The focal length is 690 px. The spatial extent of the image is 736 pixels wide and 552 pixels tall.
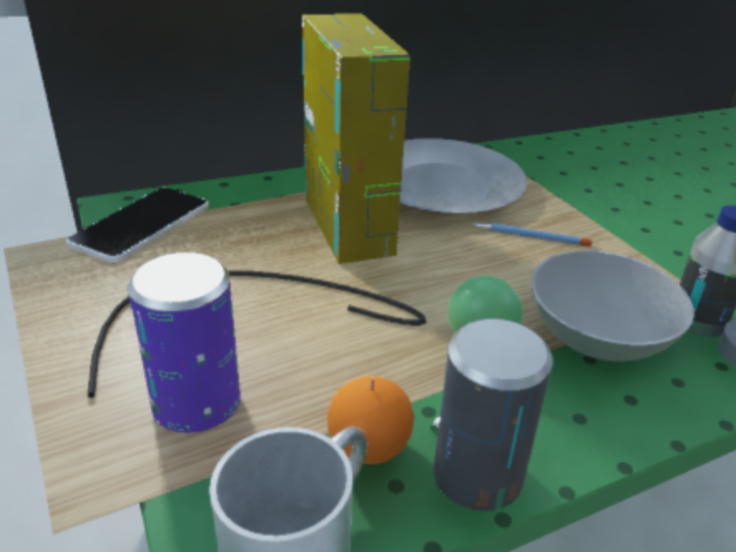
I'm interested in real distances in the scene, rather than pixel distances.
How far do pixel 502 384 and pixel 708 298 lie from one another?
0.322 meters

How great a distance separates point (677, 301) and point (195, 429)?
1.424 feet

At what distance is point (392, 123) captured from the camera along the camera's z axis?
64.8 cm

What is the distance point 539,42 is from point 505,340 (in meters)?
0.854

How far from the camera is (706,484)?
150.9 cm

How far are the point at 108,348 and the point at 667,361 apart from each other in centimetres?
49.1

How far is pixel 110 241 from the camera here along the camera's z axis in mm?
727

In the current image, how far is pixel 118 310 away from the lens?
2.097 ft

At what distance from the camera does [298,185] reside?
0.866 meters

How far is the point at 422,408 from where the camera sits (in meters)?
0.552

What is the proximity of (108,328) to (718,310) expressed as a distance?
554mm

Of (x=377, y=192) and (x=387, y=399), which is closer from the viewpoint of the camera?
(x=387, y=399)

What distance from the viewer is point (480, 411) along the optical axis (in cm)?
41.7

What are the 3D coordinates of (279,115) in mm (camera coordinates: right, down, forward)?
(-129, -238, 1028)

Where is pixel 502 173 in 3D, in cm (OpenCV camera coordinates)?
(17.8, -13.5, 89.1)

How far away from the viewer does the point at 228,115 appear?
99.7cm

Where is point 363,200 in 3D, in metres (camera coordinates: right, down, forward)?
(-0.004, -0.075, 0.685)

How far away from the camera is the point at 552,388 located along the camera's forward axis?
0.574 meters

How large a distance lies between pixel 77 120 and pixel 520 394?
0.748m
